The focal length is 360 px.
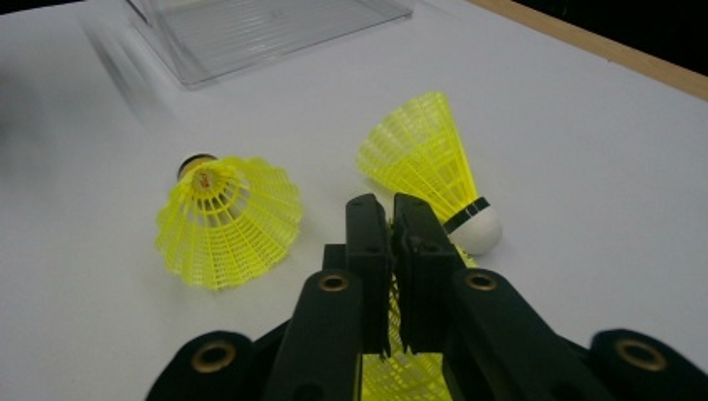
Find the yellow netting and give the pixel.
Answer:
(393,328)

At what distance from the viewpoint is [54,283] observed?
0.576 feet

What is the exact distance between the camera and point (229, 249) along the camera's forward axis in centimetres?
18.6

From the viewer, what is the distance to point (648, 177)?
0.235 meters

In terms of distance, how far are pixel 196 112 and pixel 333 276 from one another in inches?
9.32

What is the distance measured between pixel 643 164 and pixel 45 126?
0.412 m

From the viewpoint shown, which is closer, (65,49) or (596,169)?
(596,169)

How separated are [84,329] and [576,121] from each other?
333 millimetres

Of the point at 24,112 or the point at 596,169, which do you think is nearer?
the point at 596,169

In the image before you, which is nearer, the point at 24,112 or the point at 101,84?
the point at 24,112

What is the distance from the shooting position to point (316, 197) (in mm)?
216

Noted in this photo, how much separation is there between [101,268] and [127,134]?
0.108m

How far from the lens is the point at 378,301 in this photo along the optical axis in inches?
3.14

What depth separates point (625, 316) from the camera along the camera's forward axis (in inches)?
6.78

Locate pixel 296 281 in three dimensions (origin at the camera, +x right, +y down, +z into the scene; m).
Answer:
(-0.028, 0.040, 0.180)

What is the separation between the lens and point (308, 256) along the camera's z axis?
0.622 ft

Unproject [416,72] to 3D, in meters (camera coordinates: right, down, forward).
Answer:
(0.055, -0.110, 0.313)

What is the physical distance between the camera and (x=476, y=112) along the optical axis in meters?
0.278
